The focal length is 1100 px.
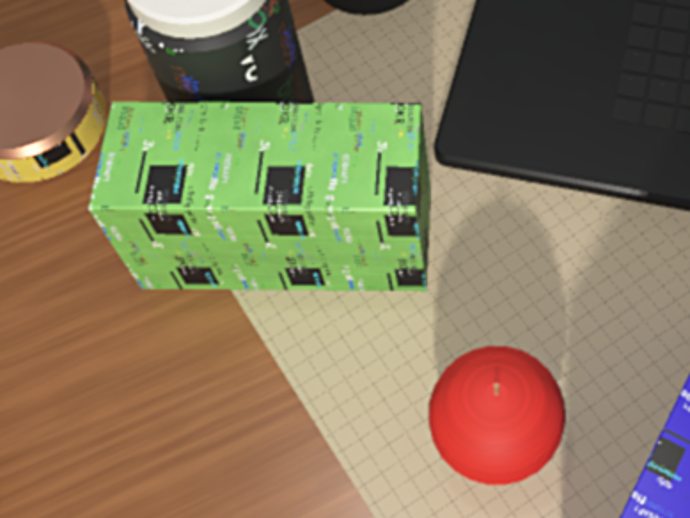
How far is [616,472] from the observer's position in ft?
1.835

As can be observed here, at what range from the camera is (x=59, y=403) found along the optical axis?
0.620m

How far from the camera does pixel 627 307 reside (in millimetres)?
599

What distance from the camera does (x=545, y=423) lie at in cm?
52.1

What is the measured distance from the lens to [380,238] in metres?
0.566

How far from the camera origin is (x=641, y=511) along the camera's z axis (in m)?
0.456

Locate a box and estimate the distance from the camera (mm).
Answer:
(266, 196), 551 mm

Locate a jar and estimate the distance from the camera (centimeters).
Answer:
(213, 11), 54.1 centimeters

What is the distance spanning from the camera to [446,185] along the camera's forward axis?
2.129ft

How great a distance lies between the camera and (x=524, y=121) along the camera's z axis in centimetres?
64.8
